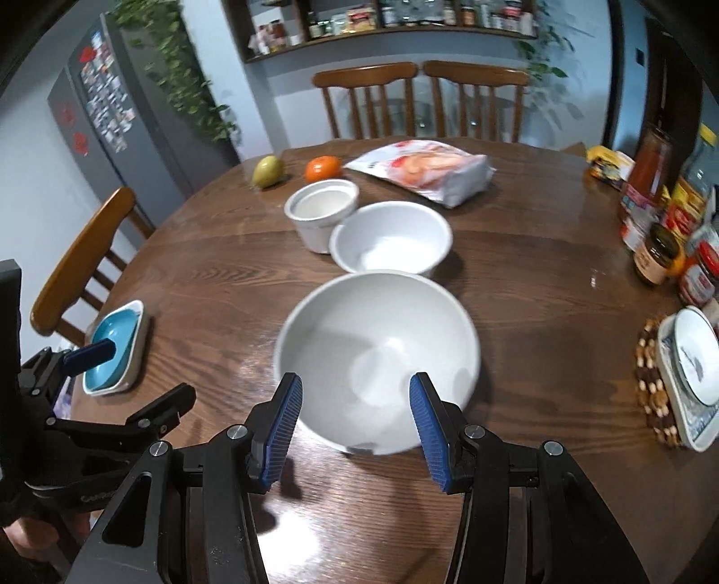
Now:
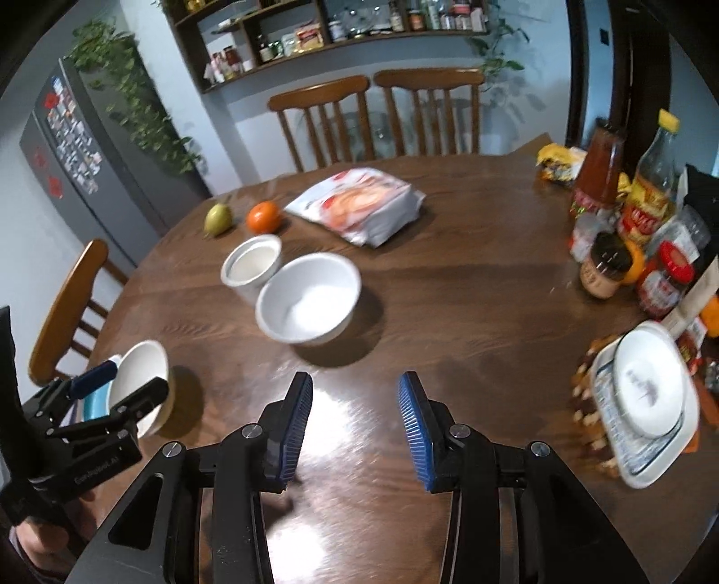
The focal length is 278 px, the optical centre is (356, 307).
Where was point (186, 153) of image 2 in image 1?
[221, 121]
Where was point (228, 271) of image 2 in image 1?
[292, 209]
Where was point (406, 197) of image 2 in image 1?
[481, 165]
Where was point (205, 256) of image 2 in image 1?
[250, 207]
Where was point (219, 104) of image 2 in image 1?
[260, 76]
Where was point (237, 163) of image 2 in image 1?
[272, 137]
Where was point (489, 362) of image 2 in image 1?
[566, 326]
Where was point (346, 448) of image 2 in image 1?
hidden
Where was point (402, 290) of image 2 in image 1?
[479, 251]
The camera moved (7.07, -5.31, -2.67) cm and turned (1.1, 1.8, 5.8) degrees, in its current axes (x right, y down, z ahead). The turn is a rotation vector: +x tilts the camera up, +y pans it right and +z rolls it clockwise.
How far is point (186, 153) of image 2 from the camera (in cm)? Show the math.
Match in image 1: (221, 121)
Lens distortion: too large to triangulate
Depth ≈ 109.8 cm
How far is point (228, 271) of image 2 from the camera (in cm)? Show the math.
Match in image 1: (292, 209)
Lens distortion: too large to triangulate
Depth ≈ 33.4 cm
